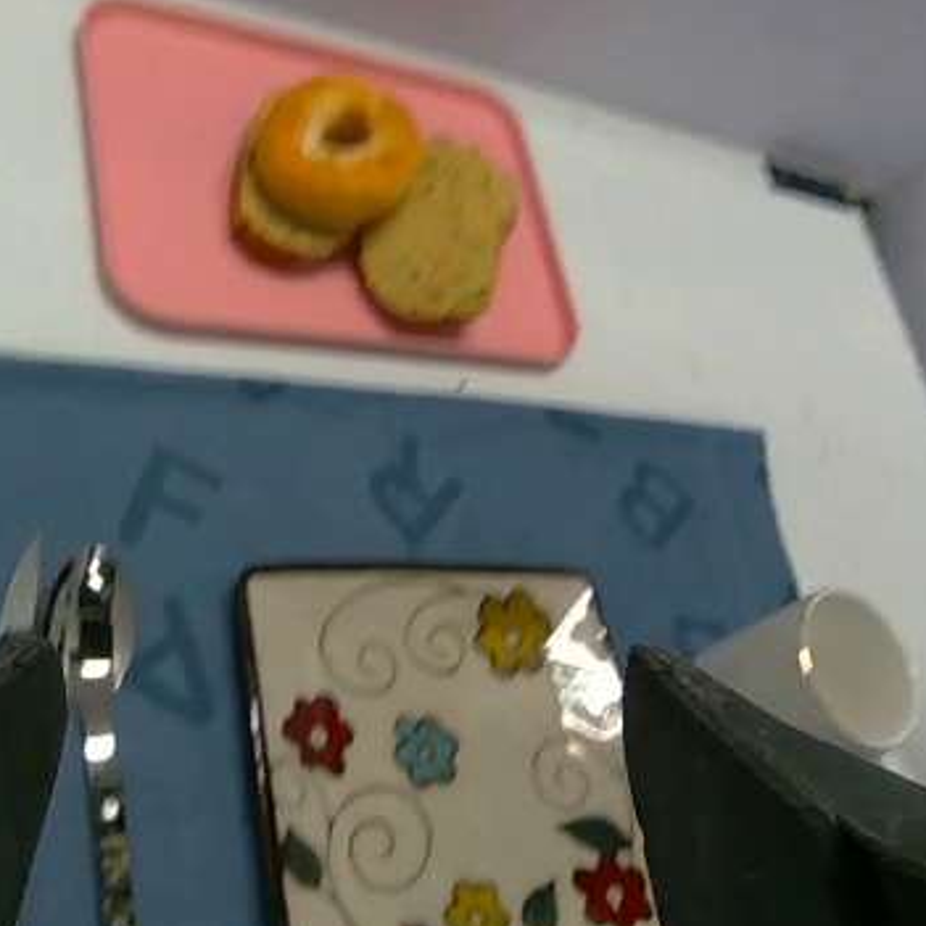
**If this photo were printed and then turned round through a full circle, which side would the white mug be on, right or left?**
Right.

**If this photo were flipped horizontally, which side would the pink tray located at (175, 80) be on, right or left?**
Right.

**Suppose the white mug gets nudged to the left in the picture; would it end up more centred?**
Yes.

